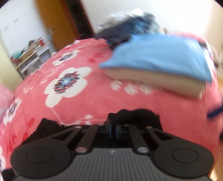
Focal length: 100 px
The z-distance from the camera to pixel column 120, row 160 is 0.051m.
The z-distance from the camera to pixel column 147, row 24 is 0.337m.
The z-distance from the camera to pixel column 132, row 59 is 0.224m.
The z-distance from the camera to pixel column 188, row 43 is 0.191m.
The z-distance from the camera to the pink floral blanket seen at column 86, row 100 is 0.271m.
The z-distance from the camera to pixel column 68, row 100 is 0.299m.
